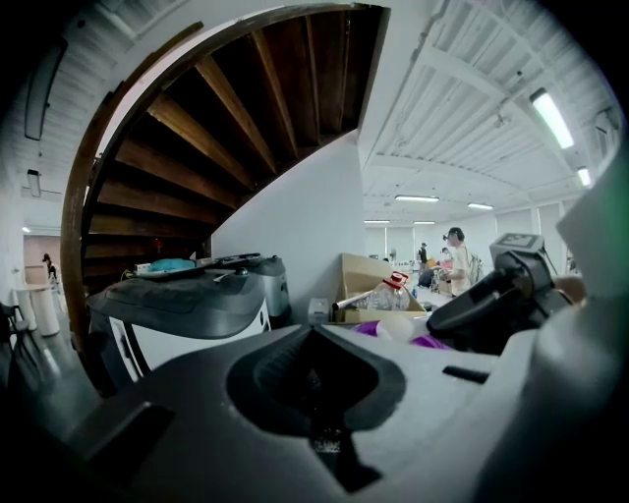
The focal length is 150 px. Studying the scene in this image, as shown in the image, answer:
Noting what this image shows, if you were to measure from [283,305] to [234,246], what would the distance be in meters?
0.893

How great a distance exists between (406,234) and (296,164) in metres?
5.376

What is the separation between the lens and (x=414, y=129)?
1.300 m

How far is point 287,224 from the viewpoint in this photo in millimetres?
1479

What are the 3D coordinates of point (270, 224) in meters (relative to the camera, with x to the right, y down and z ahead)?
(-0.419, -0.279, 1.483)

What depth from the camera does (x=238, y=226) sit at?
149.9cm

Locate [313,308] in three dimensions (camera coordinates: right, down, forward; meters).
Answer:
(0.012, 0.462, 1.143)

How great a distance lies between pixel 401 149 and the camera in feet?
5.835

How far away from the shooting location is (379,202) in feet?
12.614

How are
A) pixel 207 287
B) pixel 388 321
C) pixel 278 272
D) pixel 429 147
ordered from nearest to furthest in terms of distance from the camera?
pixel 388 321 → pixel 207 287 → pixel 278 272 → pixel 429 147

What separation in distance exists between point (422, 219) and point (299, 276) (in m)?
5.019

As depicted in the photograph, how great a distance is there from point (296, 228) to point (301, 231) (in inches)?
2.29

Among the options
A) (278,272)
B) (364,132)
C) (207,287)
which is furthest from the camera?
(364,132)

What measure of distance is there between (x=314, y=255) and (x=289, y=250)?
26.7 cm

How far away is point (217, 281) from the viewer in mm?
401

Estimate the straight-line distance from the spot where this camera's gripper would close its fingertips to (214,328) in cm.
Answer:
30.8

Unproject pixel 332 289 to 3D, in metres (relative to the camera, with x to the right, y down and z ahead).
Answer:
(0.218, 0.391, 1.492)

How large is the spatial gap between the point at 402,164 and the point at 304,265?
222.0 centimetres

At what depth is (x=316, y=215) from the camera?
1.470m

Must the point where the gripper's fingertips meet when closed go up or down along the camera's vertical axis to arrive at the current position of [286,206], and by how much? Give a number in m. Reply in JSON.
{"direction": "up", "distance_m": 0.510}

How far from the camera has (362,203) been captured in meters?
1.479

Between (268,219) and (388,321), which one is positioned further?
(268,219)

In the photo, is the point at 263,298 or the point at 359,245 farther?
the point at 359,245

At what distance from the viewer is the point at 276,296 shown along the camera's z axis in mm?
1022

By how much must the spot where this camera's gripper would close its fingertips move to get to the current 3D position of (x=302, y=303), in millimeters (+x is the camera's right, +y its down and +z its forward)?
(-105, 487, 1390)

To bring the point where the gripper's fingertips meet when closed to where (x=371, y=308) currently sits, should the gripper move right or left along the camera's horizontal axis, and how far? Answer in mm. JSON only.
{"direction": "right", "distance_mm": 398}

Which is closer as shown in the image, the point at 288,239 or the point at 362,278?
the point at 362,278
